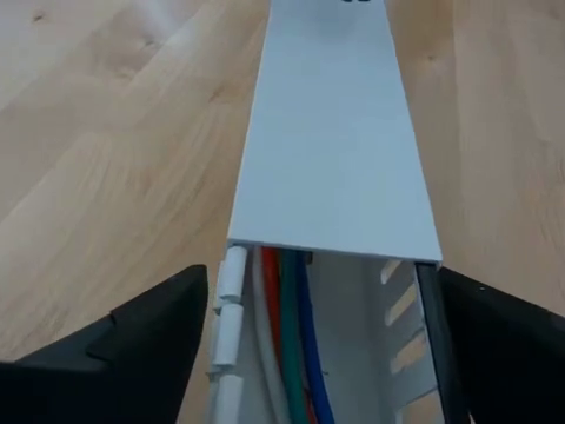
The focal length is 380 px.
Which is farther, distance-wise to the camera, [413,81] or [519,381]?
[413,81]

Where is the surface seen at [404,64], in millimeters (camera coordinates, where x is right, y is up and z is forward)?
(75, 91, 234)

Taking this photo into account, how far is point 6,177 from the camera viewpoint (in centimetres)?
15.0

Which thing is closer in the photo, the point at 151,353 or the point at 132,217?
the point at 151,353

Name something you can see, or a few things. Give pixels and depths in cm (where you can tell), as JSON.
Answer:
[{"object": "cables", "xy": [285, 336]}, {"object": "flat white cover", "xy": [331, 130], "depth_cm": 11.2}]

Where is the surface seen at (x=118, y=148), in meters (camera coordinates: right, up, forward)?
(-0.071, 0.027, 0.166)

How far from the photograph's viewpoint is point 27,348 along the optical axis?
111 millimetres

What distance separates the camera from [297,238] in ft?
0.286

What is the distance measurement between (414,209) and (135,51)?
18.8 cm

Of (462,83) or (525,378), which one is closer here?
(525,378)

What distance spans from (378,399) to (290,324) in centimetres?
3.5

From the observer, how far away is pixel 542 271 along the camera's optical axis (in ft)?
0.479

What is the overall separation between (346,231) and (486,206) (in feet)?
0.346

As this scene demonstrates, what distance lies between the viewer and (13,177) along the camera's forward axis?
150 mm

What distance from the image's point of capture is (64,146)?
164 mm

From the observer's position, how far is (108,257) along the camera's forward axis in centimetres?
13.2

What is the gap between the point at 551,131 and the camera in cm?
20.6

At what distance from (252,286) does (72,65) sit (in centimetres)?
16.5
